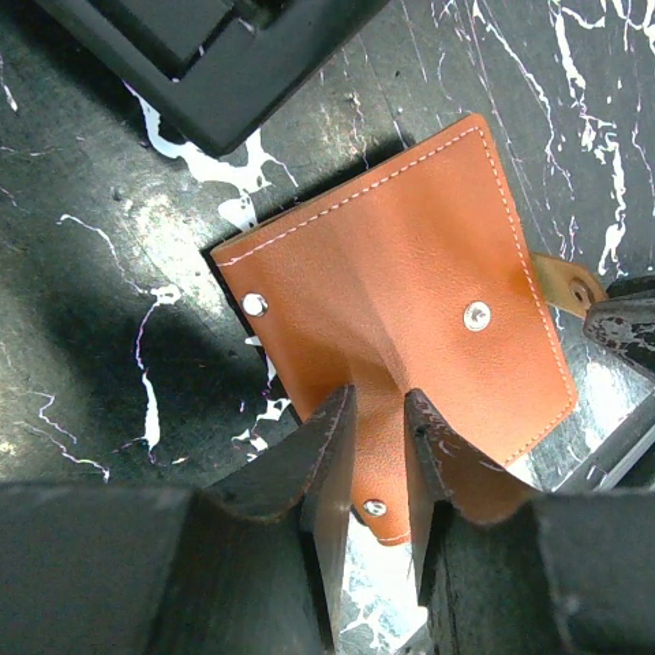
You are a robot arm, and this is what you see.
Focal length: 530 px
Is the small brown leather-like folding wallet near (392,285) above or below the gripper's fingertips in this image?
above
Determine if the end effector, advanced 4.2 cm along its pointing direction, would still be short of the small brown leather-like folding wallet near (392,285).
nope
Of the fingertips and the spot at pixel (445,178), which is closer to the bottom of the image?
the fingertips
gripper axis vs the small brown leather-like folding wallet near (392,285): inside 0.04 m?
yep
